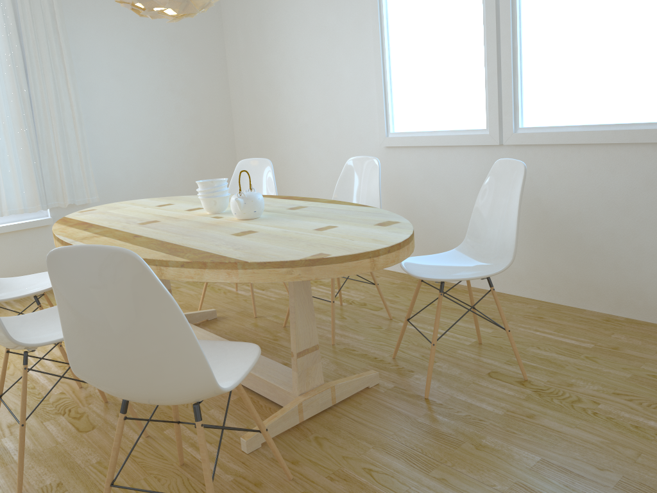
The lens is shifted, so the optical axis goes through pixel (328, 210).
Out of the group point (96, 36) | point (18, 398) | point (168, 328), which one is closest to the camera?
point (168, 328)

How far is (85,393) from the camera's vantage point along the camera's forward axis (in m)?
2.55

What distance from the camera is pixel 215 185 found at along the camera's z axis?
263 centimetres

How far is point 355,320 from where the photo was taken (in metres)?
3.19

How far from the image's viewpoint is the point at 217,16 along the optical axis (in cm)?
511

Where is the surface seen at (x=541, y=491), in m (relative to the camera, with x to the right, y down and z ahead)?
(0.63, 0.83, 1.68)

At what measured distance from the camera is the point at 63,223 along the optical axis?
9.04 ft

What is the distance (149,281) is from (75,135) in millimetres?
3487

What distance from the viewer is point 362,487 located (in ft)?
5.78

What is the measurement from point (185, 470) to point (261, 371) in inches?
22.0

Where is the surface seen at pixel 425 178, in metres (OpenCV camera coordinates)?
(0.64, -0.21, 3.74)

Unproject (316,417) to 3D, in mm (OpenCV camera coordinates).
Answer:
(-46, 797, 2189)

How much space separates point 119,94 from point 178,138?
0.62 metres

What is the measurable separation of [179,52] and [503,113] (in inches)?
116

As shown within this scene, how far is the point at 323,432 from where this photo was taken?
2085 mm

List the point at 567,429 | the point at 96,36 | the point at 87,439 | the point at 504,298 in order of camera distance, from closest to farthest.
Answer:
the point at 567,429, the point at 87,439, the point at 504,298, the point at 96,36

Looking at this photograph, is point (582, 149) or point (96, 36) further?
point (96, 36)

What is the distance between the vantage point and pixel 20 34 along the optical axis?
4034mm

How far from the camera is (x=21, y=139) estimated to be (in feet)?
13.2

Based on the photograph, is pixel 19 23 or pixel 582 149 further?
pixel 19 23

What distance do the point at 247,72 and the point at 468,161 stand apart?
2.38 metres

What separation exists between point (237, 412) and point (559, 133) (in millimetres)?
2103

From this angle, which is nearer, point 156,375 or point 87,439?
point 156,375
